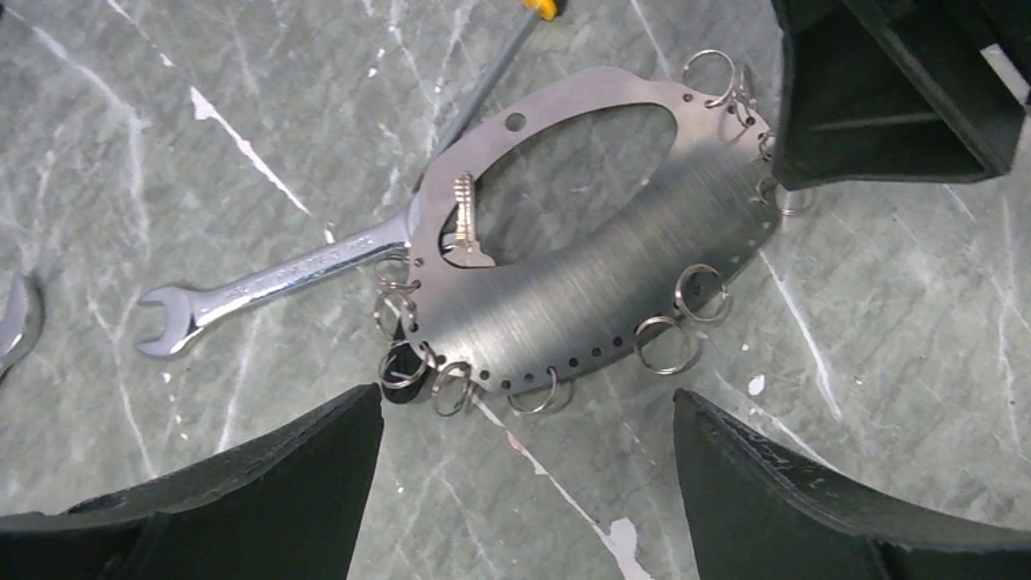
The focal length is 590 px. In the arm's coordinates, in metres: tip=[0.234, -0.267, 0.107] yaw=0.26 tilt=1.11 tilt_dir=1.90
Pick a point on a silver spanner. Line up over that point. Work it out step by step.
Silver spanner: pixel (6, 340)
Spot straight below the gripper: (567, 421)
Gap right in the image ≈ -0.274 m
Gap up in the image ≈ 0.038 m
Image right, in the arm's axes = (cos(yaw), sin(yaw)) = (cos(0.26), sin(0.26)) = (0.966, 0.257)
Image up, in the arm's axes = (-sin(yaw), cos(yaw)) = (-0.257, 0.966)
Move = gap right · image right + gap up · image up = -0.274 · (0.966, 0.257) + 0.038 · (-0.257, 0.966) = (-0.274, -0.034) m
Target = tip + move = (0.234, -0.267) + (-0.274, -0.034) = (-0.040, -0.301) m
Length of the move = √((-0.274)² + (-0.034)²) = 0.276 m
Lined up before the move (within 0.02 m)? 0.276 ≥ 0.02, so no
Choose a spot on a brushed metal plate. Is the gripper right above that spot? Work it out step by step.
Brushed metal plate: pixel (529, 315)
Spot straight below the gripper: (567, 421)
Gap right in the image ≈ -0.016 m
Gap up in the image ≈ 0.042 m
Image right, in the arm's axes = (cos(yaw), sin(yaw)) = (cos(0.26), sin(0.26)) = (0.966, 0.257)
Image up, in the arm's axes = (-sin(yaw), cos(yaw)) = (-0.257, 0.966)
Move = gap right · image right + gap up · image up = -0.016 · (0.966, 0.257) + 0.042 · (-0.257, 0.966) = (-0.026, 0.036) m
Target = tip + move = (0.234, -0.267) + (-0.026, 0.036) = (0.208, -0.231) m
Length of the move = √((-0.026)² + 0.036²) = 0.044 m
Lined up (within 0.02 m)? 0.044 ≥ 0.02, so no
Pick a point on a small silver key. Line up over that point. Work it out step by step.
Small silver key: pixel (465, 257)
Spot straight below the gripper: (567, 421)
Gap right in the image ≈ -0.044 m
Gap up in the image ≈ 0.069 m
Image right, in the arm's axes = (cos(yaw), sin(yaw)) = (cos(0.26), sin(0.26)) = (0.966, 0.257)
Image up, in the arm's axes = (-sin(yaw), cos(yaw)) = (-0.257, 0.966)
Move = gap right · image right + gap up · image up = -0.044 · (0.966, 0.257) + 0.069 · (-0.257, 0.966) = (-0.060, 0.055) m
Target = tip + move = (0.234, -0.267) + (-0.060, 0.055) = (0.174, -0.212) m
Length of the move = √((-0.060)² + 0.055²) = 0.081 m
Lined up before the move (within 0.02 m)? 0.081 ≥ 0.02, so no
